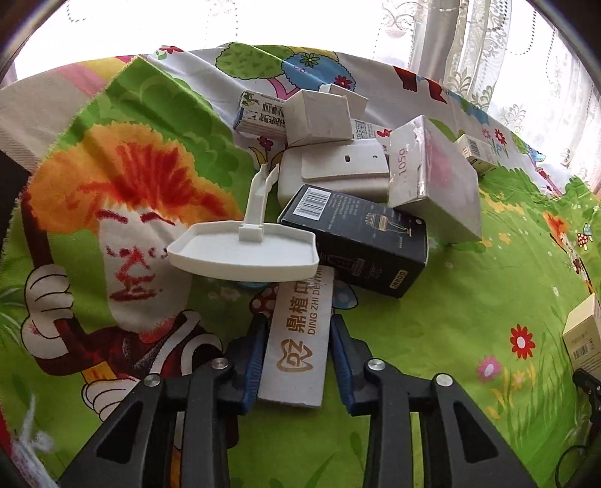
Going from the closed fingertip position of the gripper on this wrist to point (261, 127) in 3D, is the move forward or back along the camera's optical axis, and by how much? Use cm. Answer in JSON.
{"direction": "forward", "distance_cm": 3.5}

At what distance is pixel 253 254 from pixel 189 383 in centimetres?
5.8

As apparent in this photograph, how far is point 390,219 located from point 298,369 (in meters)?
0.097

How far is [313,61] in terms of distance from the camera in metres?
0.212

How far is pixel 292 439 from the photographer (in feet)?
0.298

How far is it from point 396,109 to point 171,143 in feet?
0.933

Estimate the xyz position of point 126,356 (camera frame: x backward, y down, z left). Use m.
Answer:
(-0.078, 0.045, 0.078)

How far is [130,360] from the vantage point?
7.9cm

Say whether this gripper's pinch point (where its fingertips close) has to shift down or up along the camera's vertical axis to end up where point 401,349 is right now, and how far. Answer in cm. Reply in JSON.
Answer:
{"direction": "down", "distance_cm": 1.9}

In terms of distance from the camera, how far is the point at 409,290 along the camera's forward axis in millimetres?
143

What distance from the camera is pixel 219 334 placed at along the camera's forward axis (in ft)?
0.394

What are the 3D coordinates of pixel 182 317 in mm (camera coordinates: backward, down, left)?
(-110, 31, 61)

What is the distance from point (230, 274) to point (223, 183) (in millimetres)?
91

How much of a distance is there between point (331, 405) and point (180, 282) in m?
0.102

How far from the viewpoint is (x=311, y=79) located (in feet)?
0.686

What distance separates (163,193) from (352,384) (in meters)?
0.127

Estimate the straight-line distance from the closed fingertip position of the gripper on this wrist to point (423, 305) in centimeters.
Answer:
8.6

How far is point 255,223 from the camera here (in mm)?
121

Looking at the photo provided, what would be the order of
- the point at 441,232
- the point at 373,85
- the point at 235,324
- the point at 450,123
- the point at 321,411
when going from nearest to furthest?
the point at 321,411
the point at 235,324
the point at 441,232
the point at 373,85
the point at 450,123

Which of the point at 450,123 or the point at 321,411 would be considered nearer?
the point at 321,411

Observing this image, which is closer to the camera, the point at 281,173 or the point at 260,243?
the point at 260,243

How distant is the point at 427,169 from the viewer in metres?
0.112

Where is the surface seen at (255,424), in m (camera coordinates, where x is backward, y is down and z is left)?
(-0.095, 0.085, 0.021)

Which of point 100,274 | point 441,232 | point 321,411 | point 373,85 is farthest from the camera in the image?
point 373,85

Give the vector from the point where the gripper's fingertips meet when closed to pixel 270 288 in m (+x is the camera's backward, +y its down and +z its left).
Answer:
(-0.012, -0.016, 0.016)

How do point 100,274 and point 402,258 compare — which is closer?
point 100,274

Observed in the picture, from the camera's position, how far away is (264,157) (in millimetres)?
183
